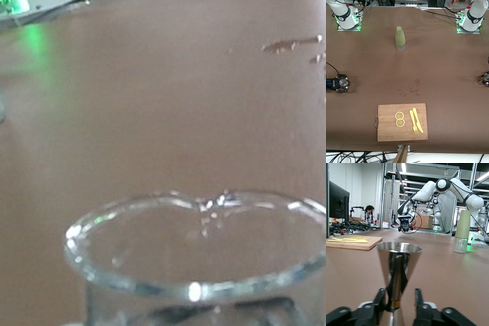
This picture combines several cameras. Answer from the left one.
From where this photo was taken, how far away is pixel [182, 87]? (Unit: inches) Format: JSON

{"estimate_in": 21.2}

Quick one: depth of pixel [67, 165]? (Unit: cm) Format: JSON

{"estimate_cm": 43.8}

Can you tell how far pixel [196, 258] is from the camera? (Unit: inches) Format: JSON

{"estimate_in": 7.5}

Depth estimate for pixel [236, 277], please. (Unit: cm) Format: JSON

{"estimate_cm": 18.3}

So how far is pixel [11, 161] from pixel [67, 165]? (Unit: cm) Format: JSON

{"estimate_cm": 5.7}

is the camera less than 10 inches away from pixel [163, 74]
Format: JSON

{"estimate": false}

